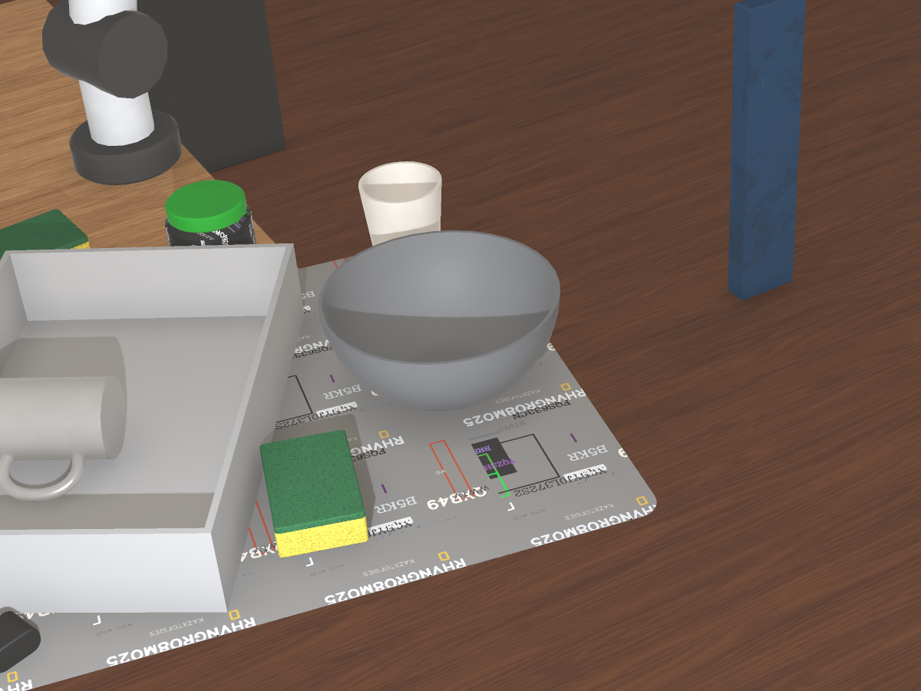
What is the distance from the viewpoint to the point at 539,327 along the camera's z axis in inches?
51.95

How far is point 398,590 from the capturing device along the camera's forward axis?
2425 millimetres

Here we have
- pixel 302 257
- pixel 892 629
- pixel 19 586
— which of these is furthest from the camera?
pixel 302 257

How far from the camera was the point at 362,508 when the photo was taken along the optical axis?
1.240 meters

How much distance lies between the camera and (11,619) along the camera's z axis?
3.883 ft

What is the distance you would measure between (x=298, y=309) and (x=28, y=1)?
34.72 inches

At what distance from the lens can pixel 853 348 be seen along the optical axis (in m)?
2.824

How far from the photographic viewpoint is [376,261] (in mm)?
1442

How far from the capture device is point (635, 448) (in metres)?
2.649

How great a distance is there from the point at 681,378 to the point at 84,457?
1609mm

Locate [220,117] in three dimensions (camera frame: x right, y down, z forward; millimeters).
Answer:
(-491, -466, 3440)

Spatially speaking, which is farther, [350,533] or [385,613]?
[385,613]

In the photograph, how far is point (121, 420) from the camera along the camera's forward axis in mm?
1359

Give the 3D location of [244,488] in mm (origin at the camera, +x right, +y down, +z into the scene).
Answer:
(-163, 108, 1265)

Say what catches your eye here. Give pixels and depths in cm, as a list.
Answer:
- mug (58, 426): 130.9 cm
- bowl (440, 316): 146.2 cm

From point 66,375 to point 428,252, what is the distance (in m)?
0.331

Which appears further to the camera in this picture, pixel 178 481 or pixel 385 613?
pixel 385 613

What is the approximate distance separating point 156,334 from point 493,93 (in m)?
2.293
